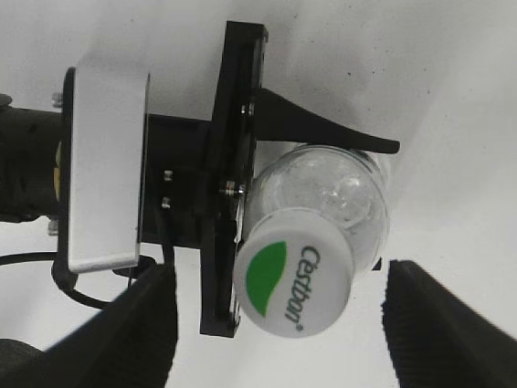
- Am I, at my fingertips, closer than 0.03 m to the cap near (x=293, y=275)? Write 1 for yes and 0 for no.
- 1
